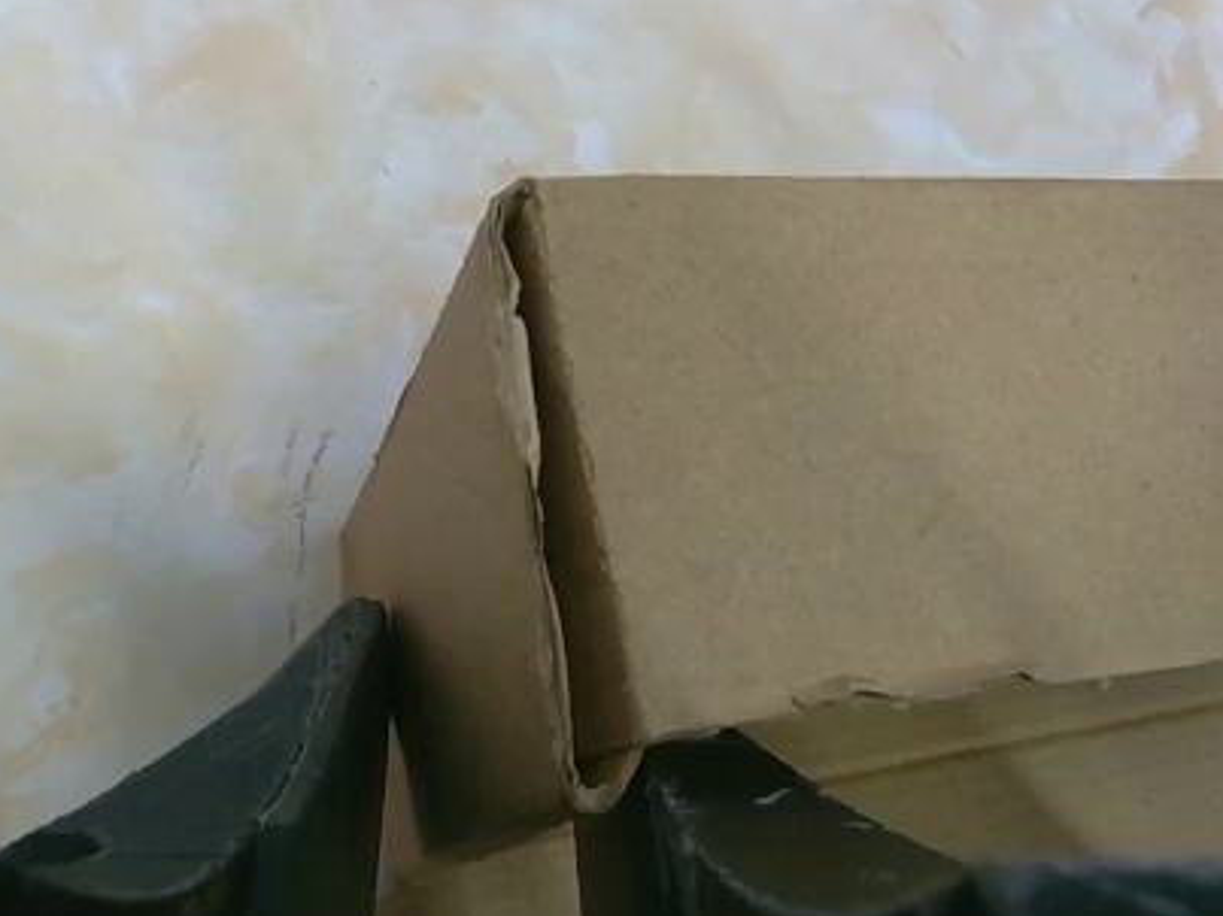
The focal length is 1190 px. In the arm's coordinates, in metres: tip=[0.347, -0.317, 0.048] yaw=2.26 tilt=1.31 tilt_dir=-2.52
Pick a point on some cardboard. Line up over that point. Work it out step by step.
Cardboard: at (751, 450)
Where the gripper would land: (475, 627)
Error right in the picture ≈ 0.010 m
Error up in the picture ≈ -0.002 m
Picture right, in the arm's axes = (cos(yaw), sin(yaw)) = (cos(2.26), sin(2.26)) = (-0.636, 0.772)
Picture up, in the arm's axes = (-sin(yaw), cos(yaw)) = (-0.772, -0.636)
Move = error right · picture right + error up · picture up = 0.010 · (-0.636, 0.772) + (-0.002) · (-0.772, -0.636) = (-0.005, 0.009) m
Target = tip + move = (0.347, -0.317) + (-0.005, 0.009) = (0.342, -0.308) m
Distance to move = √((-0.005)² + 0.009²) = 0.010 m
Already lined up (within 0.02 m)? 0.010 < 0.02, so yes
